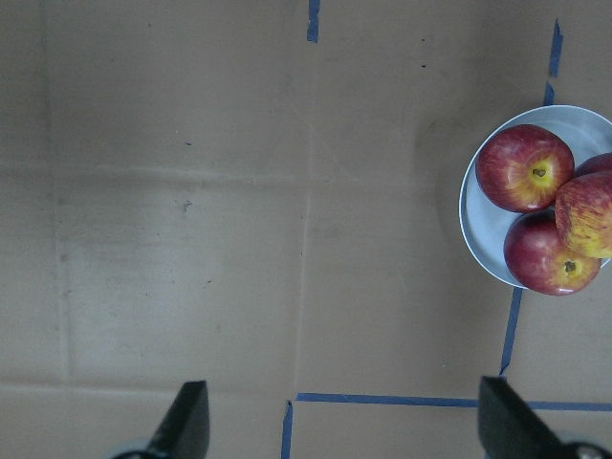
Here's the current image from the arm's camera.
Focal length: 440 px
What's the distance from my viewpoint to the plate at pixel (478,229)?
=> 45.4 centimetres
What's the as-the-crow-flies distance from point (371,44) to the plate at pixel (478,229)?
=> 21.2 centimetres
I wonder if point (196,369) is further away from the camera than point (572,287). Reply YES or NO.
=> YES
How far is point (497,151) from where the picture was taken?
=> 38.7 centimetres
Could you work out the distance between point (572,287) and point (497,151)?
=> 14.6 centimetres
